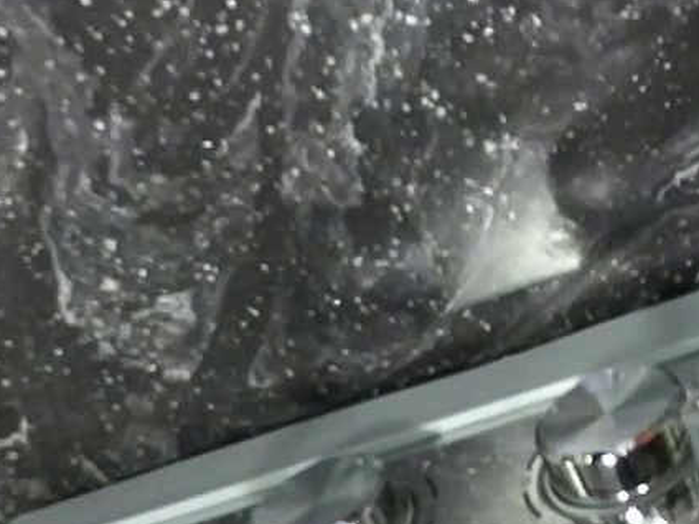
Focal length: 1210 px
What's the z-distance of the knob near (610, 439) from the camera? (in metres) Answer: 0.186
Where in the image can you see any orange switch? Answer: Orange switch not visible.
